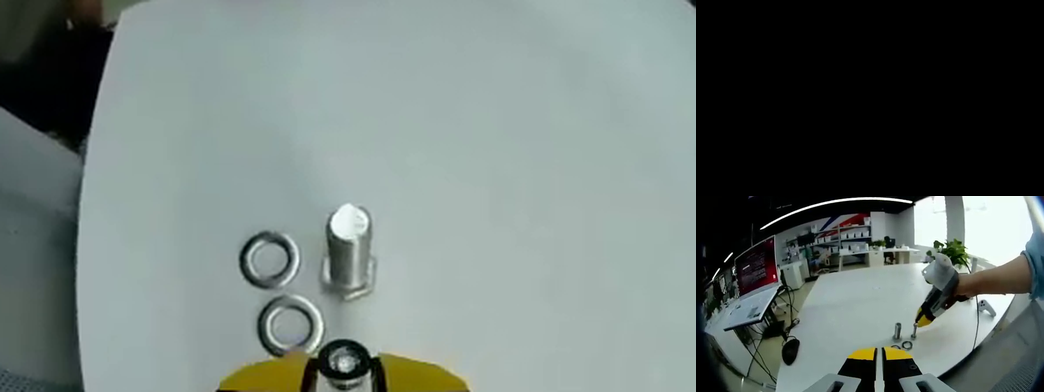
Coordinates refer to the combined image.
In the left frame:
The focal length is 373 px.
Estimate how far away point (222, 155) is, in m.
0.255
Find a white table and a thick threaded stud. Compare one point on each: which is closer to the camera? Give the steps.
White table: pixel (534, 123), depth ≈ 26.2 cm
Thick threaded stud: pixel (350, 247), depth ≈ 14.9 cm
Compare the depths: 14.9 < 26.2
Answer: thick threaded stud
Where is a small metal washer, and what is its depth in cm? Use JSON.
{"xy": [345, 361], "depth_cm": 12.5}
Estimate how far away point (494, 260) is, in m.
0.204
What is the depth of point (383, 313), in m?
0.192
